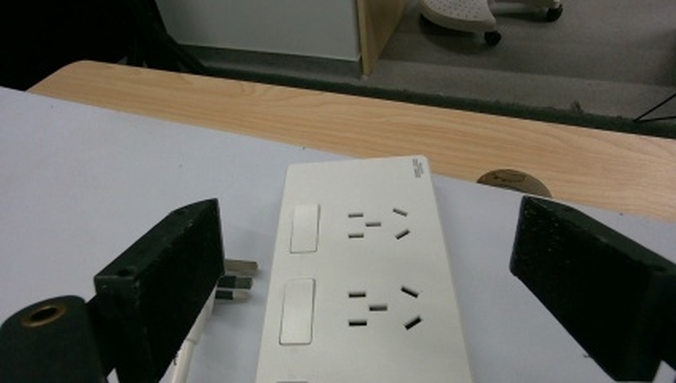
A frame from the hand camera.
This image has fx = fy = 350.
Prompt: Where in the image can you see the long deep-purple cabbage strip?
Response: This photo doesn't show any long deep-purple cabbage strip.

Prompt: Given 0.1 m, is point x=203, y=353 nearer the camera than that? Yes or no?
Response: No.

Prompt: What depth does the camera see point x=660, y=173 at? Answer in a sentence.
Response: It's 0.235 m away.

